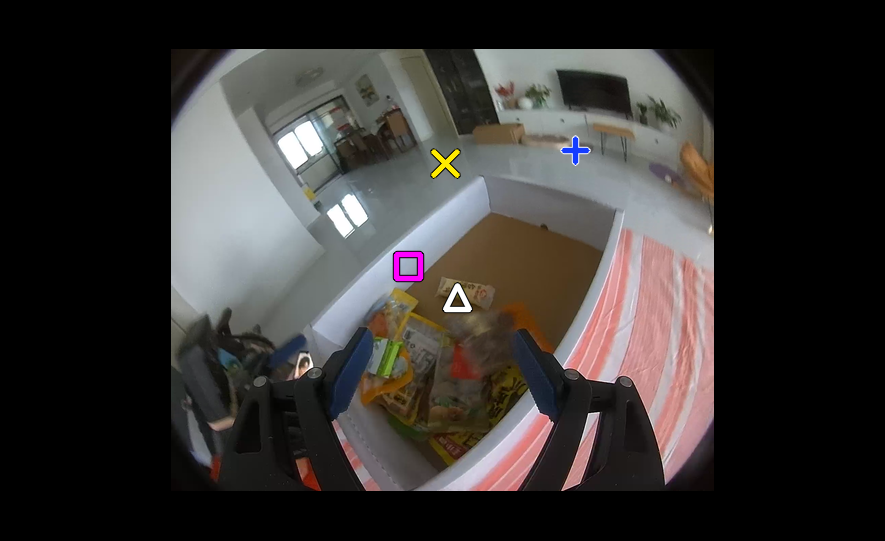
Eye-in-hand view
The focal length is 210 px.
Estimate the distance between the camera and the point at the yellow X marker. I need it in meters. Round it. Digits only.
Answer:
2.4
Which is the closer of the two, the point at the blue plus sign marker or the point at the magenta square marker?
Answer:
point at the magenta square marker
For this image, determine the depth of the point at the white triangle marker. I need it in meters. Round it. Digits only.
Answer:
0.3
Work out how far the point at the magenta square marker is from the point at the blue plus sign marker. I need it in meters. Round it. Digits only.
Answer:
2.5
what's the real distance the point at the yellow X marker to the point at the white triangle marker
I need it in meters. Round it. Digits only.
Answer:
2.6
